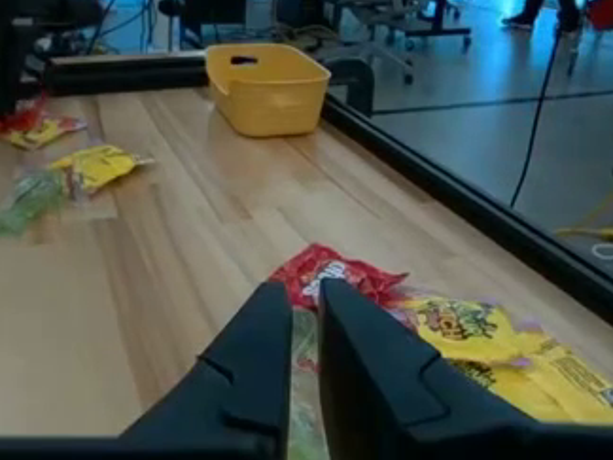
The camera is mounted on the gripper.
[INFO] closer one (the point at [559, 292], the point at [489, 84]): The point at [559, 292].
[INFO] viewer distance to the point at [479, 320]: 0.36 m.
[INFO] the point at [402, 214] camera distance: 0.49 m.
